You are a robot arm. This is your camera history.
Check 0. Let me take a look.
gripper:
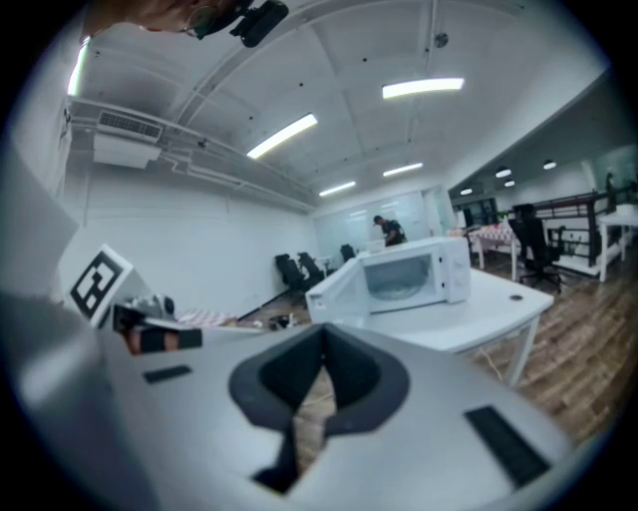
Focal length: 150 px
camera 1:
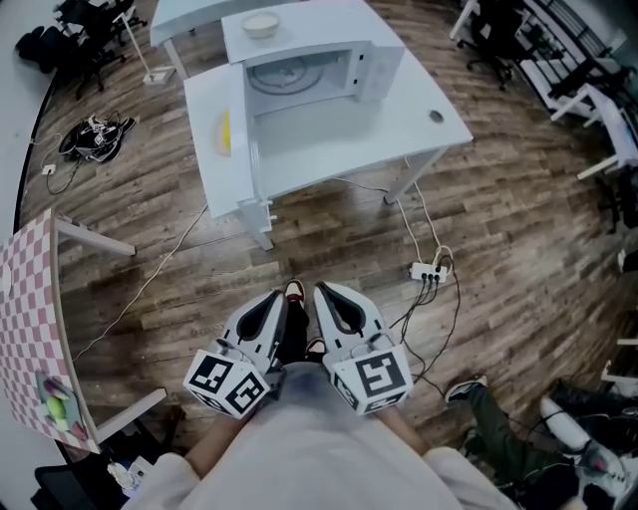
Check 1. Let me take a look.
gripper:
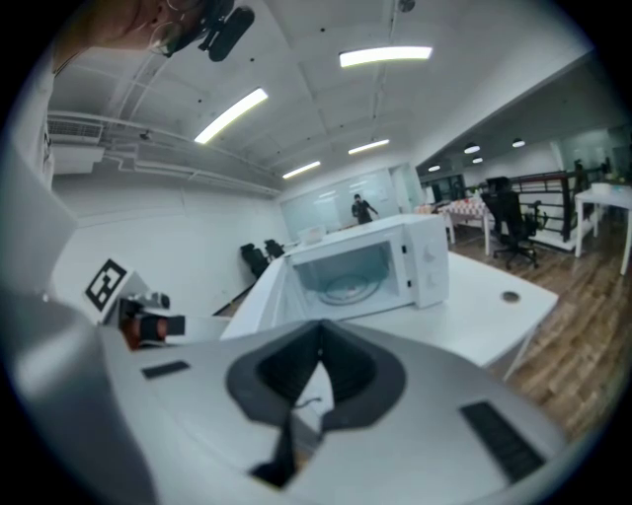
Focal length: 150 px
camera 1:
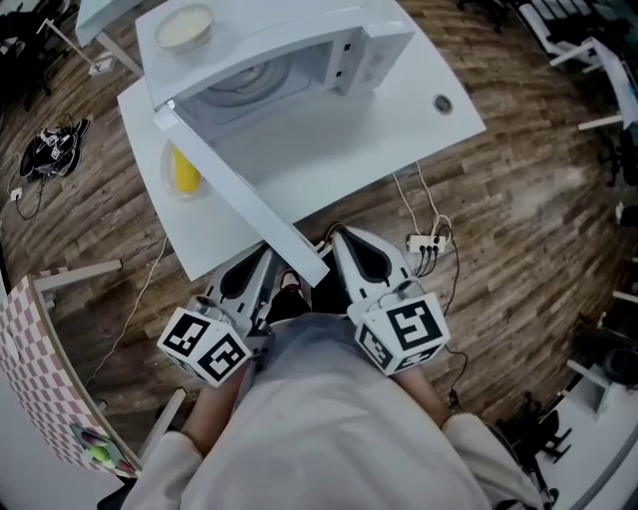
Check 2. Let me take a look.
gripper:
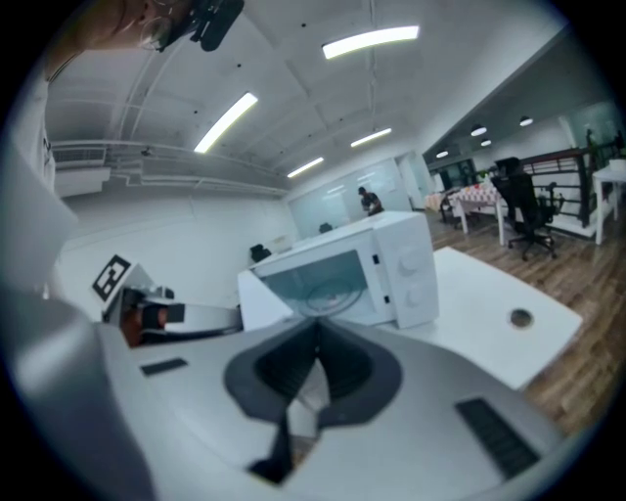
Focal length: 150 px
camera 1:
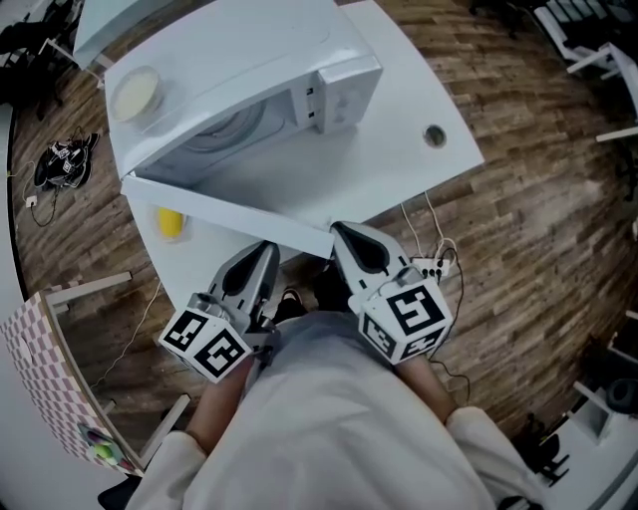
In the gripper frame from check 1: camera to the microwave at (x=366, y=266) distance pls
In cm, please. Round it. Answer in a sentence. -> That's 61 centimeters.
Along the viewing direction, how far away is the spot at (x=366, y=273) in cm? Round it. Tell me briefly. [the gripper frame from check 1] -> Looks like 61 centimeters.
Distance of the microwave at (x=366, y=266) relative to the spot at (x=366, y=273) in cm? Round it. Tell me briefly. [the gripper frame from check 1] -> Somewhere around 3 centimeters.
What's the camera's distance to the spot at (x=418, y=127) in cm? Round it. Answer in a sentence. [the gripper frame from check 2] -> That's 318 centimeters.
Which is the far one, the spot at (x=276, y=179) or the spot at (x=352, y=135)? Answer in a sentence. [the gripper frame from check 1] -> It would be the spot at (x=276, y=179).
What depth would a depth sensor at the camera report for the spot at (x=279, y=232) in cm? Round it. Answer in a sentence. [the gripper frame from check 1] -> I'd estimate 551 centimeters.
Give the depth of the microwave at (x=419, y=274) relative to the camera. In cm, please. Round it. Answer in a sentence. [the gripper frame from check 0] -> Its depth is about 70 centimeters.
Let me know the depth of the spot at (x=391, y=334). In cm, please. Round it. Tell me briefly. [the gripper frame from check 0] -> 44 centimeters from the camera.
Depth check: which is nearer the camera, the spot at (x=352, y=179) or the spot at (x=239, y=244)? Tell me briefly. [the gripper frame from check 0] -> The spot at (x=239, y=244), by the look of it.
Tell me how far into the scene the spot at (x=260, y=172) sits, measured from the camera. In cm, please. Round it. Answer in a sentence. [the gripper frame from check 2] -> Its depth is about 448 centimeters.
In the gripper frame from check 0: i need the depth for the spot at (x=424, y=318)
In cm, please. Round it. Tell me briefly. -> 46 centimeters.
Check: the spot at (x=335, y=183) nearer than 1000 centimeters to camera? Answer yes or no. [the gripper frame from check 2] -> yes
